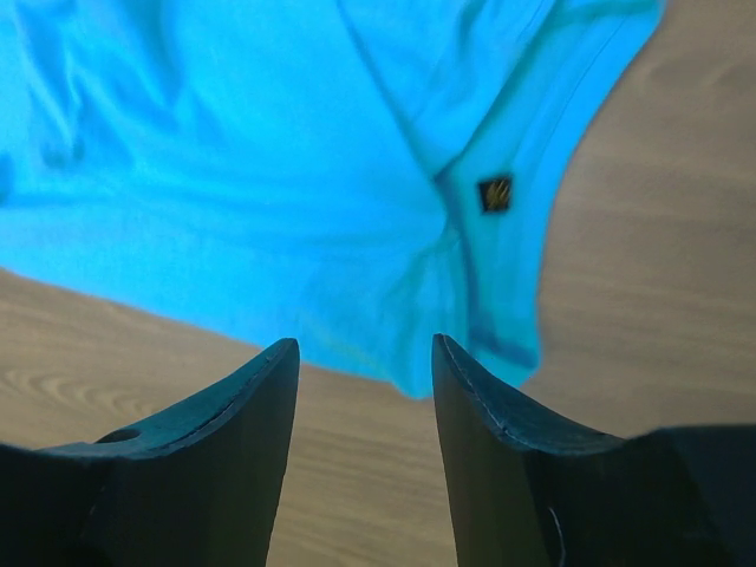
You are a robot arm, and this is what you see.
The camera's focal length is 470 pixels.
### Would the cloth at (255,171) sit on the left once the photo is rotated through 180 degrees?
No

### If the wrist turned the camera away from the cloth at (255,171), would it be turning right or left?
Right

